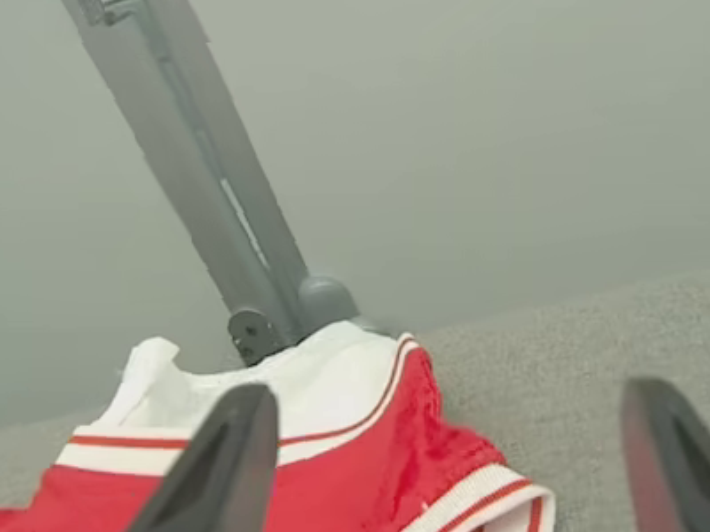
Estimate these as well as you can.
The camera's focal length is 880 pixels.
more remote of point x=529, y=421 and point x=352, y=268:
point x=352, y=268
camera range to point x=421, y=238 (inches):
23.1
greater camera distance (point x=373, y=424, point x=512, y=265):
point x=512, y=265
point x=332, y=192 distance from viewpoint (inches):
22.7
point x=235, y=105 z-depth (inches):
21.7
